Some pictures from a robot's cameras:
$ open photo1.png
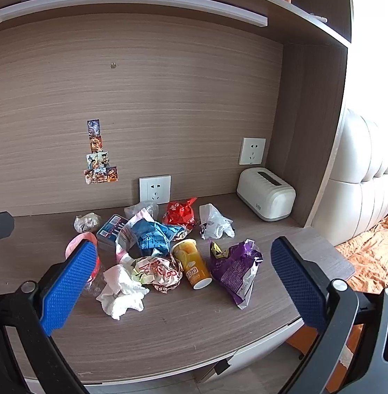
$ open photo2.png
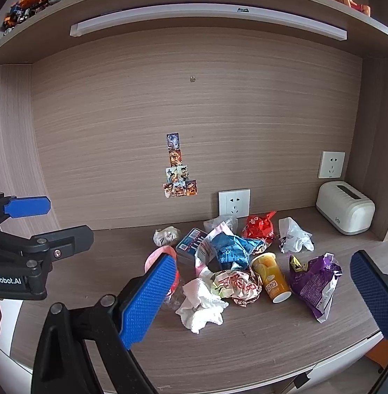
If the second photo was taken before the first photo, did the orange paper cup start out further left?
No

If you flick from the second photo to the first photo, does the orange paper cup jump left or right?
Left

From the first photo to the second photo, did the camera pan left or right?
Left

